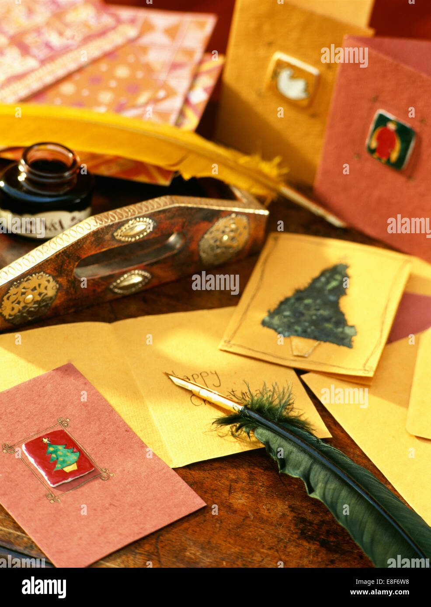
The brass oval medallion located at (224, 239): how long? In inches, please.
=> 1.5in
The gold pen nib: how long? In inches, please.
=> 1.7in
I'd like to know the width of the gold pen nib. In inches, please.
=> 0.2in
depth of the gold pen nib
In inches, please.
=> 19.3in
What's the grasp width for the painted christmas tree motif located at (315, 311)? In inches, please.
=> 1.8in
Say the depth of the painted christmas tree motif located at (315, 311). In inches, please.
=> 21.9in
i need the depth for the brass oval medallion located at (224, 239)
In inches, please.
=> 22.5in
